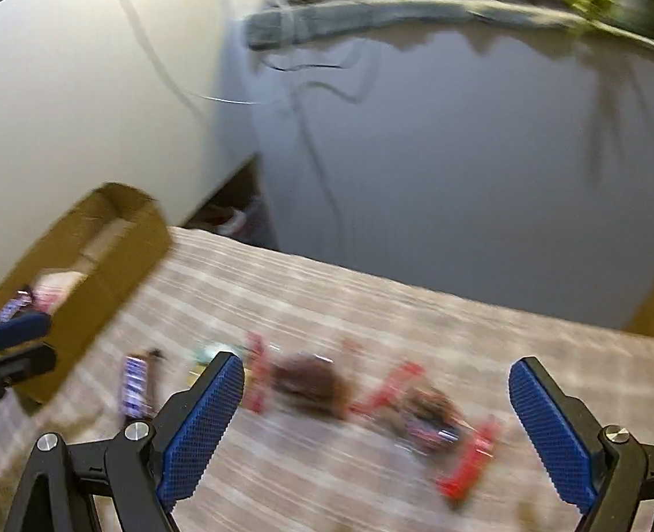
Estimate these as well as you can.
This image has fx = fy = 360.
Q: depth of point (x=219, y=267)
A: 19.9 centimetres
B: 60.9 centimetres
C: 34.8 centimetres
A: C
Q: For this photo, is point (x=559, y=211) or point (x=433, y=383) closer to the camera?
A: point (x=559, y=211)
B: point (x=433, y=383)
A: B
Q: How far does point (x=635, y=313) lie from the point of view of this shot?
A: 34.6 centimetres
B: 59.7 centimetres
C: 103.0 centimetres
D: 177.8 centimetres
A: B
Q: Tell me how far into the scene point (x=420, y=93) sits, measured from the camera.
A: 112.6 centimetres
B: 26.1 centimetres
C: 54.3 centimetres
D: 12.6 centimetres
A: C
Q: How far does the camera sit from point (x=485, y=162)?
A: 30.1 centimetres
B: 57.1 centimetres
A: B
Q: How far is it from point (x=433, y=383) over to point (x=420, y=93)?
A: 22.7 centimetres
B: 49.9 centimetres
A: B
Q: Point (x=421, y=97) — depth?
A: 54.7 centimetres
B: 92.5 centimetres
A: A
